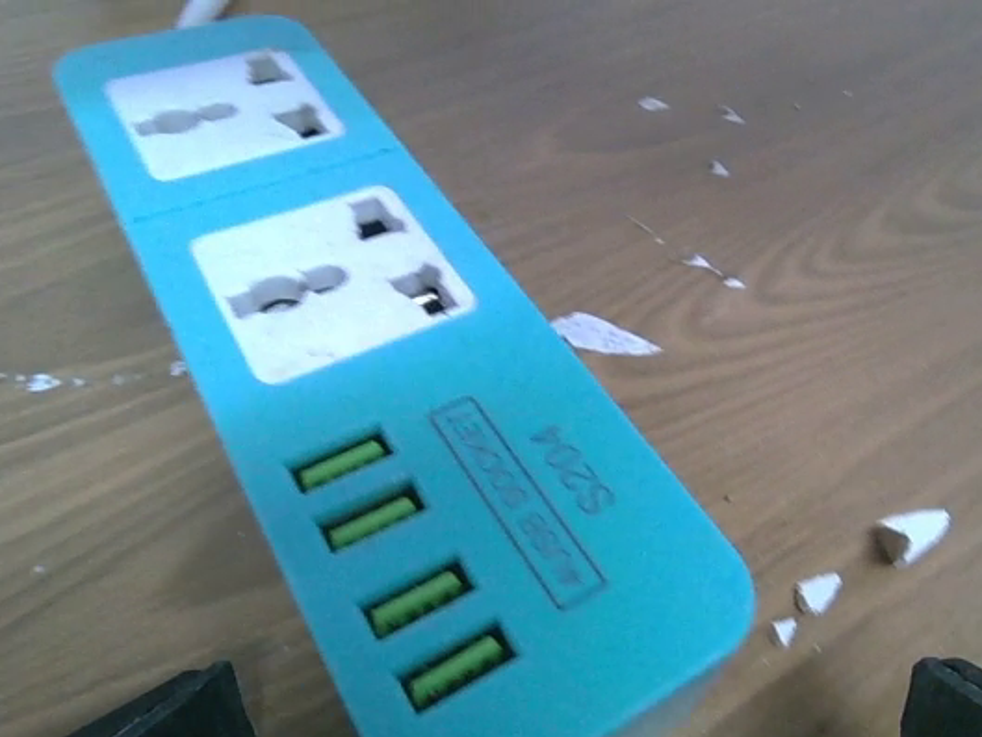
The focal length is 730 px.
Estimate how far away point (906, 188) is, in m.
0.193
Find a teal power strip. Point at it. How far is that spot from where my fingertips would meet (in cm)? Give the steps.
Where the fingertips would meet: at (574, 714), depth ≈ 9.5 cm
Teal power strip: at (407, 411), depth ≈ 9.8 cm
Ahead = object depth - fingertip depth = 9.8 - 9.5 = 0.3 cm
Right of the fingertips ≈ -2.2 cm
Down from the fingertips ≈ -4.0 cm
Straight-line distance = sqrt(ahead^2 + right^2 + down^2) = sqrt(0.3^2 + (-2.2)^2 + (-4.0)^2) = 4.6 cm
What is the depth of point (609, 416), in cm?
9.9
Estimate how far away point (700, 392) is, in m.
0.145
